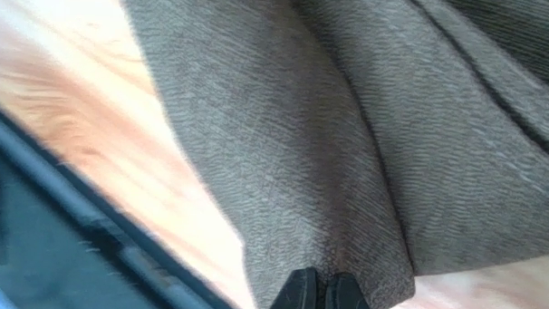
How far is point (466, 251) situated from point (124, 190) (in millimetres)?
169

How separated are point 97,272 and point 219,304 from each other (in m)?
0.086

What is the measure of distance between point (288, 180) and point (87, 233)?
0.203 metres

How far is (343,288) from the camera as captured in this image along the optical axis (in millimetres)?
123

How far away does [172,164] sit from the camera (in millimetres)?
234

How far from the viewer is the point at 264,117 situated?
15.0 centimetres

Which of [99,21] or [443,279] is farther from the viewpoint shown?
[99,21]

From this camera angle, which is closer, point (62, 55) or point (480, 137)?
point (480, 137)

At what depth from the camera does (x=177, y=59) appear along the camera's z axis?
169mm

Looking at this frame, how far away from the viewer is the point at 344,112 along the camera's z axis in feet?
0.499

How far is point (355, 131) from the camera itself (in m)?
0.151

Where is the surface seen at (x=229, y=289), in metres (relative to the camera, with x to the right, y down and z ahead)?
(-0.017, 0.054, 0.231)

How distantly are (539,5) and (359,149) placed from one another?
0.053 meters

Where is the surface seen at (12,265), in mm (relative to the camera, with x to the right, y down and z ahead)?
(-169, 73, 386)

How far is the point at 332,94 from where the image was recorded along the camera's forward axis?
153 mm

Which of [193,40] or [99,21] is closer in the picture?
[193,40]

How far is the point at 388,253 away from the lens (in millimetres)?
143

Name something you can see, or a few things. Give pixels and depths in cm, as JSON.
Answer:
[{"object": "napkin", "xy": [320, 137], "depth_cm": 14.7}]
